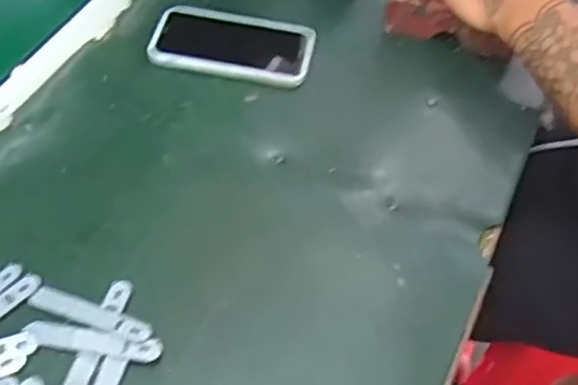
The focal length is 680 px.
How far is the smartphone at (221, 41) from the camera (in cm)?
63.0
